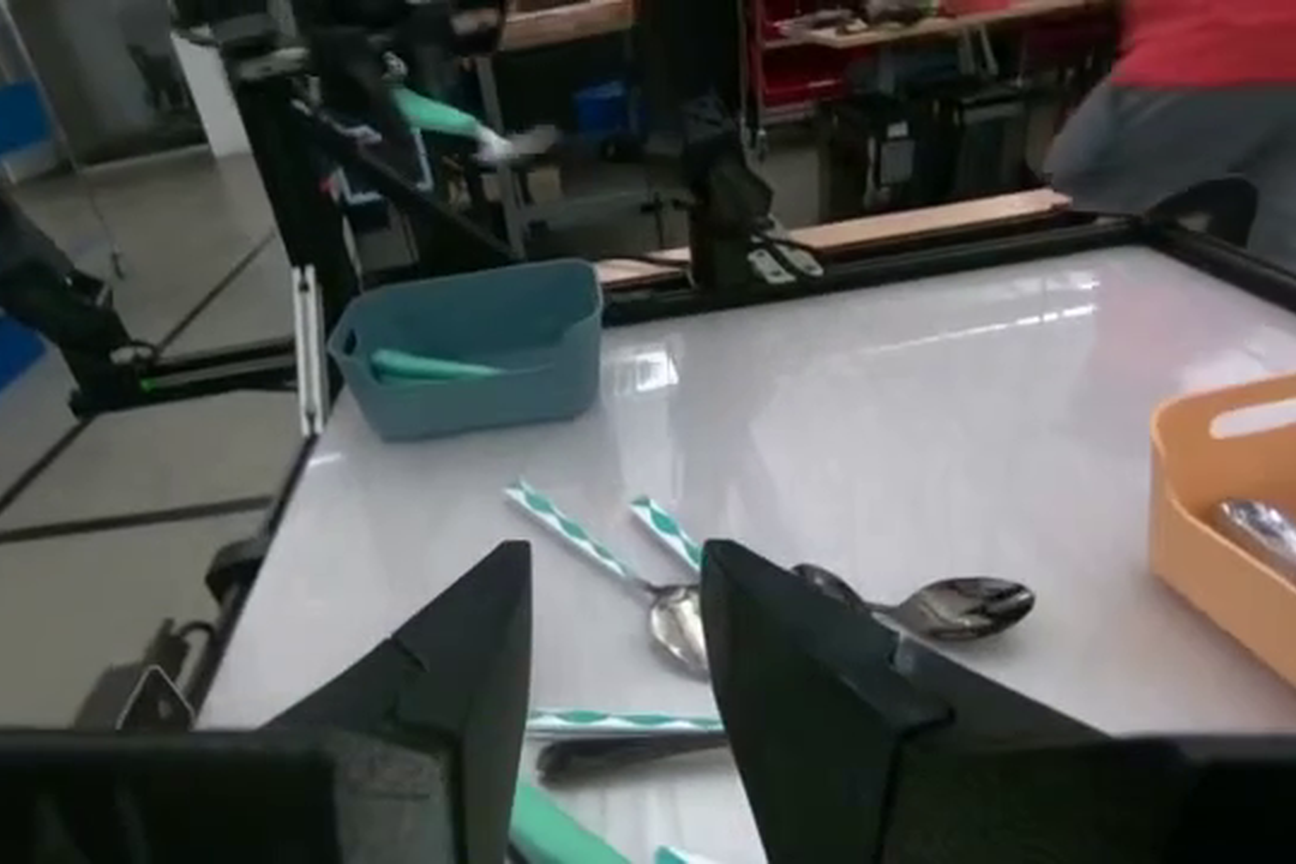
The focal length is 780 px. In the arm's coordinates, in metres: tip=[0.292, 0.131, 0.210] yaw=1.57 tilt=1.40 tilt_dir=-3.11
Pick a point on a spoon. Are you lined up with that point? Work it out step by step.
Spoon: at (675, 627)
Going straight down, the gripper lands: below the picture
Error right in the picture ≈ 0.013 m
Error up in the picture ≈ 0.195 m
Picture right, in the arm's axes = (cos(yaw), sin(yaw)) = (cos(1.57), sin(1.57)) = (0.001, 1.000)
Picture up, in the arm's axes = (-sin(yaw), cos(yaw)) = (-1.000, 0.001)
Move = error right × picture right + error up × picture up = 0.013 × (0.001, 1.000) + 0.195 × (-1.000, 0.001) = (-0.195, 0.013) m
New position = tip + move = (0.292, 0.131) + (-0.195, 0.013) = (0.097, 0.144) m
Distance to move = √((-0.195)² + 0.013²) = 0.195 m
Lined up (within 0.02 m)? 0.195 ≥ 0.02, so no
